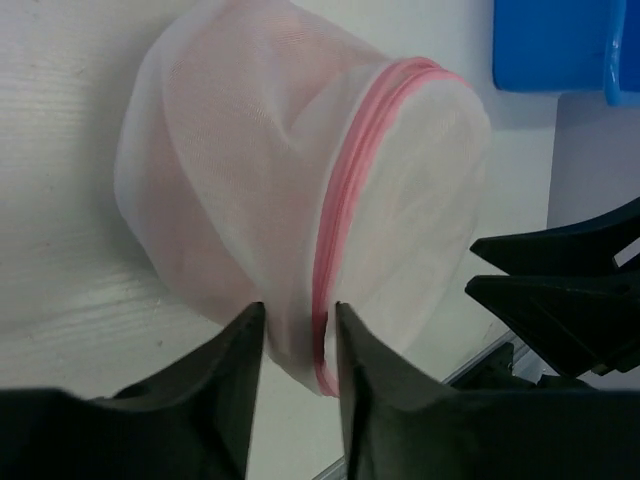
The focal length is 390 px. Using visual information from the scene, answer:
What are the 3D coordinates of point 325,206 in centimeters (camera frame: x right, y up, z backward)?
(0.0, 1.2, -13.0)

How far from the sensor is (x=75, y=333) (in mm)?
187

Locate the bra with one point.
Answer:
(190, 249)

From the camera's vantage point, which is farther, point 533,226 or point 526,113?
point 533,226

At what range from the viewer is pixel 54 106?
17.0 centimetres

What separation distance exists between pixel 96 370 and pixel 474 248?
0.826 ft

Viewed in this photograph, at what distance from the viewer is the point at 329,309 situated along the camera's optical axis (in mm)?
138

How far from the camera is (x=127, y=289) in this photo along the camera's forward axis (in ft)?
0.663

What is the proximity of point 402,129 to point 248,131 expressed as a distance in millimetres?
60

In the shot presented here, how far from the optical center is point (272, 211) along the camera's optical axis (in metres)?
0.143

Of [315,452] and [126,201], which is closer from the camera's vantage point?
[126,201]

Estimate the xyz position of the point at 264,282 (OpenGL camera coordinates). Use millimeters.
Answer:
(-22, -14, -141)

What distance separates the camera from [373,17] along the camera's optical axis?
303 mm

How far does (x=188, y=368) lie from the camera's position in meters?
0.085

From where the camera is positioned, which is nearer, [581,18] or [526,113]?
[581,18]

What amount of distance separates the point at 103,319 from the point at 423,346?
1.064ft

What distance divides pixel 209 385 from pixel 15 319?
0.150 m

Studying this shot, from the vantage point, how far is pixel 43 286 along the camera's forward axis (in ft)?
0.578
